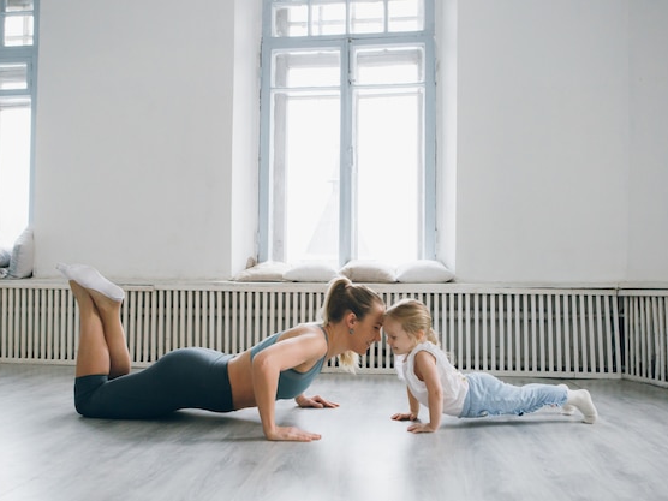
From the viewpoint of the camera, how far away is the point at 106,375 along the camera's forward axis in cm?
262

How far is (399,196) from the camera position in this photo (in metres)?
4.57

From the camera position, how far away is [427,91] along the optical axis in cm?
448

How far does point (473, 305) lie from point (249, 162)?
194 centimetres

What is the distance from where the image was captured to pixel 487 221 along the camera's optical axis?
3.90 m

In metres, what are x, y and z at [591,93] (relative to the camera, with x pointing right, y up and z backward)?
(1.63, 1.00, -3.82)

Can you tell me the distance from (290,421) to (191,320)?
158cm

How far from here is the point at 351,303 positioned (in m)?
2.43

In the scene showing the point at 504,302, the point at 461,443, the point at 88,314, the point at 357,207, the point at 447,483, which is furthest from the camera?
the point at 357,207

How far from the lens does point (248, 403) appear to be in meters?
2.48

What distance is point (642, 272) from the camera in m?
3.70

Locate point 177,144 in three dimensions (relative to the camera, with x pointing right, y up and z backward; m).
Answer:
(-1.09, 0.74, -4.20)

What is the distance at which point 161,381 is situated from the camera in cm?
245

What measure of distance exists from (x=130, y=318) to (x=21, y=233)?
1.28 m

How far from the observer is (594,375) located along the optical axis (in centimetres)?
366

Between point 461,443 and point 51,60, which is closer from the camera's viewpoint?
point 461,443

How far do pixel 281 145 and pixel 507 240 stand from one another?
74.7 inches

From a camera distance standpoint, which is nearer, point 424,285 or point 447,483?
point 447,483

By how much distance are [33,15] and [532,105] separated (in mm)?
3918

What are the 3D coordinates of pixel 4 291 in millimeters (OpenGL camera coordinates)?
(-2292, -284, -4186)

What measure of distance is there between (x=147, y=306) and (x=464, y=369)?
6.88 ft

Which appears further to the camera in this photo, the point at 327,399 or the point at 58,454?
the point at 327,399

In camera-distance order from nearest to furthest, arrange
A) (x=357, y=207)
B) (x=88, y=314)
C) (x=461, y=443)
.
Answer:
(x=461, y=443), (x=88, y=314), (x=357, y=207)
